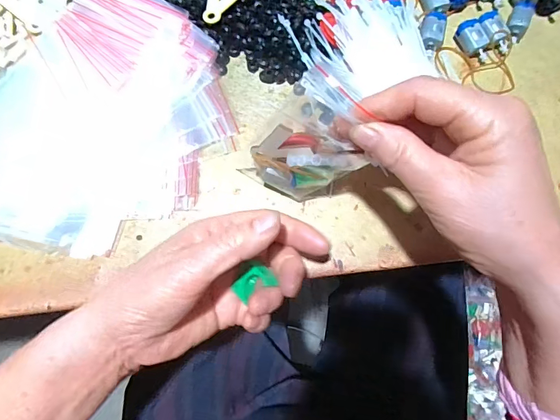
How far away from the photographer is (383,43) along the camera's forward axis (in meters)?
0.312

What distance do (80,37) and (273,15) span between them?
0.510 feet

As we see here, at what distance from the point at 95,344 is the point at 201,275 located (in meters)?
0.073

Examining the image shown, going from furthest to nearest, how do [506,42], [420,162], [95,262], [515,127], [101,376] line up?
[506,42] → [95,262] → [101,376] → [420,162] → [515,127]

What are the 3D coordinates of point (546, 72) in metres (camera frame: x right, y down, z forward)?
(0.225, -0.116, 0.325)

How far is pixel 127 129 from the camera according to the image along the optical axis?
300mm

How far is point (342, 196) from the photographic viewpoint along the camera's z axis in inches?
11.79

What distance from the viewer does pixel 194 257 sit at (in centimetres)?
20.5

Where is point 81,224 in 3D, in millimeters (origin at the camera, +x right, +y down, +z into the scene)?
(-153, 11, 295)

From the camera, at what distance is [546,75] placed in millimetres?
323

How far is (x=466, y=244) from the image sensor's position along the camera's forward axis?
0.187 meters

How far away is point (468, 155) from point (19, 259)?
31.0 centimetres

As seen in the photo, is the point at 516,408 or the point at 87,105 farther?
the point at 87,105

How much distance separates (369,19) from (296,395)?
0.357m

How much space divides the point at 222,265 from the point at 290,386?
248 millimetres

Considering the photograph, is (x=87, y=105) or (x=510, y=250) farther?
(x=87, y=105)

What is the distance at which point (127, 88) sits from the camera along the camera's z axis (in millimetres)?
301

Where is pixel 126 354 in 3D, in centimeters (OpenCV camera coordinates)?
(-8.8, 8.2, 22.1)

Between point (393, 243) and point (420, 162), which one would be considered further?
point (393, 243)

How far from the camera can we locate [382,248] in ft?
0.953

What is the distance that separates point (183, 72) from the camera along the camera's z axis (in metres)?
0.312

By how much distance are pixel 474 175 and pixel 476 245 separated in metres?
0.033

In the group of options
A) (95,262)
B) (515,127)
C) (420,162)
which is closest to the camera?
(515,127)
